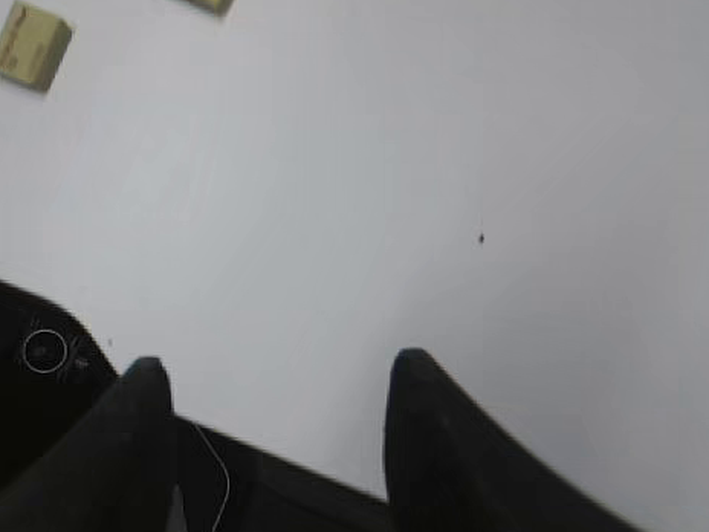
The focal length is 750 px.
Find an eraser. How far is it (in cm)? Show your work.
Position in the image: (31, 43)
Edge pixels: (14, 83), (46, 11)
Size in the image = sqrt((46 - 14)^2 + (83 - 11)^2) = 79 px
Actual size ≈ 3.1 cm
Depth = focal length * actual size / size in the image = 750 * 3.1 / 79 = 29.4 cm
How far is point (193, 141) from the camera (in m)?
0.31
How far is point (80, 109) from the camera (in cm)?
30.8
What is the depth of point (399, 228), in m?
0.30
